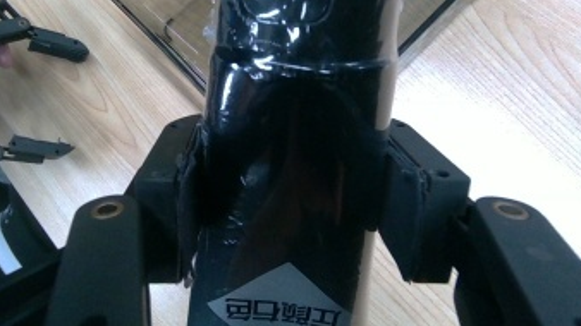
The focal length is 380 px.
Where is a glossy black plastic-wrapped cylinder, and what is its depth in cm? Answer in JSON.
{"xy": [305, 64], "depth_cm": 6.8}
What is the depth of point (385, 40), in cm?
7.2
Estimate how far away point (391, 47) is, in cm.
7.4
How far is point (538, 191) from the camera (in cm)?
21.3
